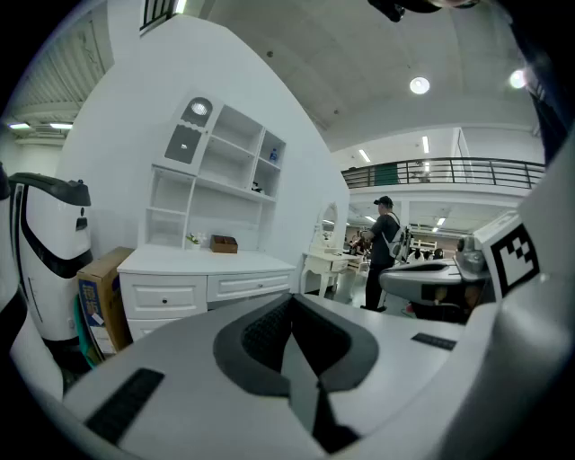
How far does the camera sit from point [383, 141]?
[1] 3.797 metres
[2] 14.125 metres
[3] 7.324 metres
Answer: 1
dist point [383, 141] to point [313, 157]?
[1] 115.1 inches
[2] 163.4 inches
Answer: 2
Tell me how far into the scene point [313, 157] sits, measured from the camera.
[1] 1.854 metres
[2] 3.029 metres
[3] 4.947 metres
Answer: 1
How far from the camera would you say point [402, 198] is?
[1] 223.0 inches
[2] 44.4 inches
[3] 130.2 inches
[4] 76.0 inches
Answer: 3
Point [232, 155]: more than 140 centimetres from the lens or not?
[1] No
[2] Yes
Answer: 1
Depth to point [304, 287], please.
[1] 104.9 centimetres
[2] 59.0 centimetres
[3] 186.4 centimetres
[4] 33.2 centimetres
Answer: 3
